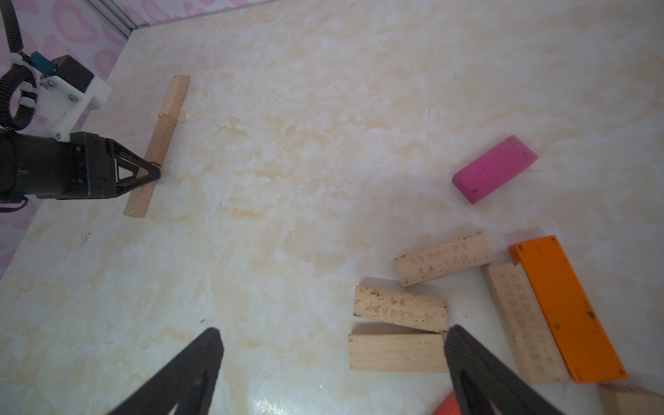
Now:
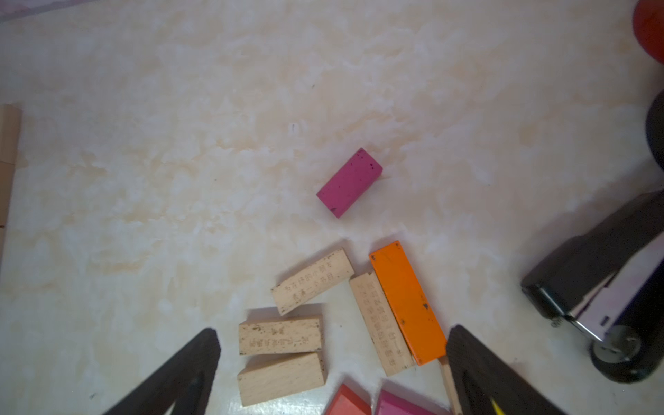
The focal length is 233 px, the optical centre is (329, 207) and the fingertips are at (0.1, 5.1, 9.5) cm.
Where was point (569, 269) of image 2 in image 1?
out of view
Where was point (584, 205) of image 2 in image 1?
out of view
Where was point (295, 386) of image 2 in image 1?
[413, 364]
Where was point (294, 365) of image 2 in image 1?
[413, 341]
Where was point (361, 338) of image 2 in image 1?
[492, 334]
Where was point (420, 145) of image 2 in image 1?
[581, 143]
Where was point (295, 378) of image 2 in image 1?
[412, 355]
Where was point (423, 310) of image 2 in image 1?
[587, 318]
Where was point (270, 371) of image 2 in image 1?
[386, 341]
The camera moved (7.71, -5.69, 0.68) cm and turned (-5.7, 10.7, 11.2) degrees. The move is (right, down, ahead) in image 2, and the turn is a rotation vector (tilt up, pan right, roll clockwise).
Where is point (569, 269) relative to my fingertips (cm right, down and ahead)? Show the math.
In image 1: out of view, so can't triangulate
Depth by eye ≈ 16.7 cm
Right of the camera ≈ 17.3 cm
Down from the camera ≈ 4.1 cm
Offset = (right, down, depth) - fingertips = (17.3, 4.1, 16.7) - (0.1, 5.1, 9.5) = (17.2, -1.0, 7.2) cm
Between the fingers? no
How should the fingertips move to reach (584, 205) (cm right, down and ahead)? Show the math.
In image 1: out of view, so can't triangulate
Depth by eye ≈ 19.5 cm
Right of the camera = (x - centre x) · depth / focal length = (584 - 329) · 19.5 / 233 = 21.3 cm
Down from the camera = (y - centre y) · depth / focal length = (205 - 207) · 19.5 / 233 = -0.2 cm
Offset = (right, down, depth) - fingertips = (21.3, -0.2, 19.5) - (0.1, 5.1, 9.5) = (21.2, -5.3, 10.0) cm
Between the fingers? no
